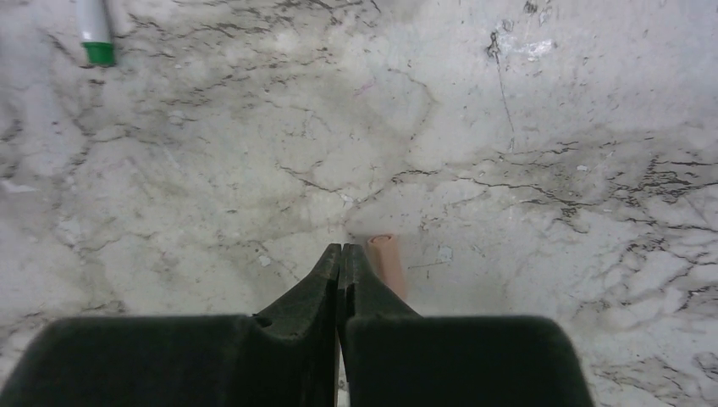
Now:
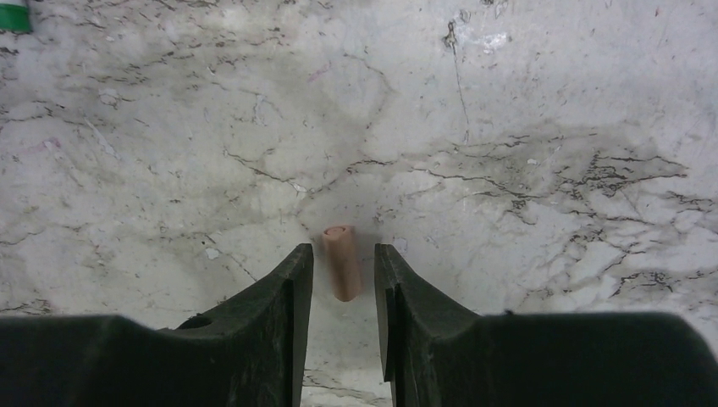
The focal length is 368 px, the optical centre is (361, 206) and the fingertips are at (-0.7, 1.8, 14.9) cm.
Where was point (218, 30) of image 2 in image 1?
[271, 52]
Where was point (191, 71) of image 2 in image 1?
[247, 91]
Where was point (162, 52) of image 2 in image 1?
[222, 75]
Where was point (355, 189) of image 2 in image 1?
[400, 199]
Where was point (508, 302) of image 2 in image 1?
[560, 314]
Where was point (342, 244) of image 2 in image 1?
[388, 252]
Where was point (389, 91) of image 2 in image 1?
[433, 102]
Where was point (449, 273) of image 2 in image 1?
[496, 283]
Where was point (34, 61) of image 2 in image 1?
[116, 89]
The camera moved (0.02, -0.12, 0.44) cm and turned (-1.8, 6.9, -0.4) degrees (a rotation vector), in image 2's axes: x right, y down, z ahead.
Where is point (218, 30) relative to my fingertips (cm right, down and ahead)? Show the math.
Match in image 1: (271, 52)
Lens distortion: small
Without the rotation = (271, 52) rotated by (1.8, -6.9, 0.4) degrees = (222, 31)
Parallax in x = 222 - 218 = 4 px, too small to triangulate
Depth ≈ 13.3 cm
Right of the camera = (x - centre x) · depth / focal length = (218 - 361) · 13.3 / 368 = -5.2 cm
Down from the camera = (y - centre y) · depth / focal length = (30 - 206) · 13.3 / 368 = -6.4 cm
From the fingertips = (right, down, depth) - fingertips = (-5.2, -6.4, 13.3) - (-0.7, 1.8, 14.9) = (-4.5, -8.2, -1.6) cm
Between the fingers? no
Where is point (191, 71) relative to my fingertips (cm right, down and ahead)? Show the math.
Match in image 1: (247, 91)
Lens distortion: small
Without the rotation = (247, 91) rotated by (1.8, -6.9, 0.4) degrees = (196, 71)
Parallax in x = 196 - 191 = 5 px, too small to triangulate
Depth ≈ 13.8 cm
Right of the camera = (x - centre x) · depth / focal length = (191 - 361) · 13.8 / 368 = -6.4 cm
Down from the camera = (y - centre y) · depth / focal length = (71 - 206) · 13.8 / 368 = -5.1 cm
From the fingertips = (right, down, depth) - fingertips = (-6.4, -5.1, 13.8) - (-0.7, 1.8, 14.9) = (-5.7, -6.9, -1.1) cm
Between the fingers? no
